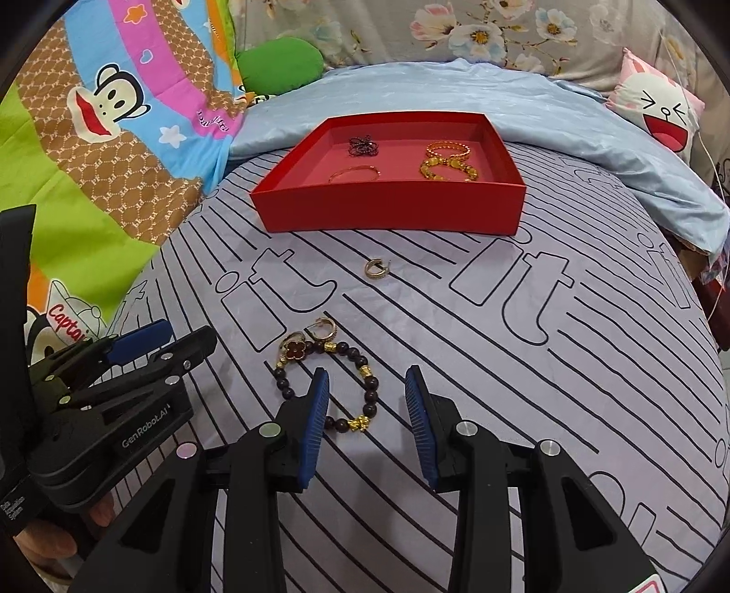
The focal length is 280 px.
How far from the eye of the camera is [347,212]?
0.234 m

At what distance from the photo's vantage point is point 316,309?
20.3 centimetres

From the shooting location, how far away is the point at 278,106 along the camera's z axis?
1.882ft

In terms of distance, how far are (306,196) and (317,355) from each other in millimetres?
136

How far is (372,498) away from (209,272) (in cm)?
24.7

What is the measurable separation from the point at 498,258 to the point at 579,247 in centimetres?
9.0

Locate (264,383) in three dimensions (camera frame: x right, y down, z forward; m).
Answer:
(-0.067, 0.050, 0.173)

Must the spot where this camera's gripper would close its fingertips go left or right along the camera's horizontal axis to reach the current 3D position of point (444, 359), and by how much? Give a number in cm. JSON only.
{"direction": "right", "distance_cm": 4.6}

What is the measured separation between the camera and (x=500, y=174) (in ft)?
0.815

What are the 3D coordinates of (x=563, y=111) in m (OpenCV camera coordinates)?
(0.446, -0.443, 0.402)

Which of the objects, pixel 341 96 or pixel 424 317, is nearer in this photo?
pixel 424 317

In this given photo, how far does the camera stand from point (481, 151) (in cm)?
32.6

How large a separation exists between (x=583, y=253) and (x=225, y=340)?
1.020 ft

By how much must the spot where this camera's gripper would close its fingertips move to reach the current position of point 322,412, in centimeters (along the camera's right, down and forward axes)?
(-1.8, 0.5, -2.4)

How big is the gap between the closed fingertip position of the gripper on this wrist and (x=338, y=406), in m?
0.039

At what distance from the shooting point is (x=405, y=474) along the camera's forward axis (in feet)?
0.421

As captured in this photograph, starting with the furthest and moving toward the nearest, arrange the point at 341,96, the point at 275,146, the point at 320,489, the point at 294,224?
the point at 341,96 → the point at 275,146 → the point at 294,224 → the point at 320,489

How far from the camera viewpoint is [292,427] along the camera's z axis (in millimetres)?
83

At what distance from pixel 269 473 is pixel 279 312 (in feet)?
0.507

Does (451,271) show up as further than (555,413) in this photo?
Yes

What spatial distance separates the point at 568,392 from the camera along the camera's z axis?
133 mm

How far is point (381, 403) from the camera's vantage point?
155 millimetres

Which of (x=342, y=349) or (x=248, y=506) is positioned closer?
(x=248, y=506)

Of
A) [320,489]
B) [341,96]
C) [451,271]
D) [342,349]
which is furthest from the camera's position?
[341,96]

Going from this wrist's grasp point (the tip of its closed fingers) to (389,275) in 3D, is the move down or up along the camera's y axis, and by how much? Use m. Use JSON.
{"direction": "up", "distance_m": 0.060}

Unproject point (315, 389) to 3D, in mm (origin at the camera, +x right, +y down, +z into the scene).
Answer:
(-20, 32, 105)

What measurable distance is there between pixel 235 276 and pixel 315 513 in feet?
0.679
